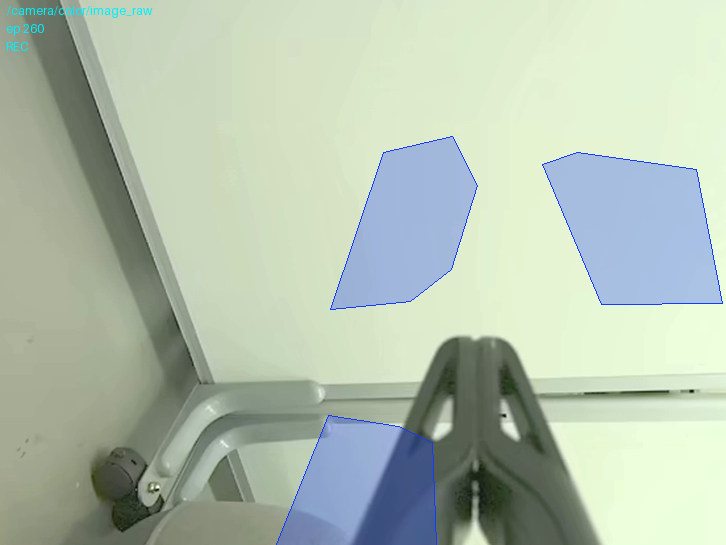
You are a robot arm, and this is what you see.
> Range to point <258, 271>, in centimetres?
From where the picture was taken, point <258, 271> is about 85.3 centimetres away.
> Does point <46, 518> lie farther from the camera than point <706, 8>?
yes
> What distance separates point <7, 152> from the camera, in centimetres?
From where the picture was taken, point <7, 152> is about 72.6 centimetres away.
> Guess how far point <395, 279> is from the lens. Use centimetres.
Looking through the camera, point <395, 279> is about 82.6 centimetres away.
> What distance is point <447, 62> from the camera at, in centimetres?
From the look of it, point <447, 62> is 68.3 centimetres from the camera.
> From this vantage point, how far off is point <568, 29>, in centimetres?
The z-distance from the camera to point <568, 29> is 64.4 centimetres.
